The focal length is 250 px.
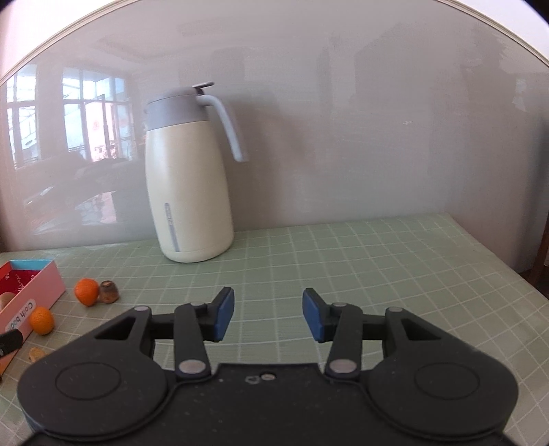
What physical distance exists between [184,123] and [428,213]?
19.80 inches

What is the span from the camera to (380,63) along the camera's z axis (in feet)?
1.23

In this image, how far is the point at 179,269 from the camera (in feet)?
1.21

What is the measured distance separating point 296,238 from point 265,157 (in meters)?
0.16

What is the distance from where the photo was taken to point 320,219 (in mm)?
494

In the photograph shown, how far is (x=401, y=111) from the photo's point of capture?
41.1 cm

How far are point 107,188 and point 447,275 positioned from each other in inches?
24.95

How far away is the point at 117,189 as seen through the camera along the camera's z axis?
0.47 meters

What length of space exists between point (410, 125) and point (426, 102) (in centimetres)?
7.0

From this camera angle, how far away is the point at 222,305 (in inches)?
4.08

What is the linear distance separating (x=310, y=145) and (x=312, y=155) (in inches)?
0.71

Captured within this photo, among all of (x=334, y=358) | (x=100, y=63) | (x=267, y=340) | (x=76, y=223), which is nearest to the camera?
(x=334, y=358)

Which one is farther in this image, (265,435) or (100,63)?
(100,63)

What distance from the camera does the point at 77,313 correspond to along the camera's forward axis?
0.884ft

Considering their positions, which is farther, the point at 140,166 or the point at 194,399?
the point at 140,166

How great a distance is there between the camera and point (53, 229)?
49.6cm

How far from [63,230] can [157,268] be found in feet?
1.22

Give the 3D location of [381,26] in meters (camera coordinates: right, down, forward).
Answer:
(0.220, -0.405, 0.340)

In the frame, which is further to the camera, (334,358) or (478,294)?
(478,294)

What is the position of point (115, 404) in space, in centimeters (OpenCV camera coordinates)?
(-3.3, 3.6, 3.8)

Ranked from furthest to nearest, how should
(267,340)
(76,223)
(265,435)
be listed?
1. (76,223)
2. (267,340)
3. (265,435)

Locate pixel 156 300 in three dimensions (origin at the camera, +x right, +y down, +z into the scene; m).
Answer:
(-0.145, 0.086, 0.300)

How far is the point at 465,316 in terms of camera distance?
0.699ft
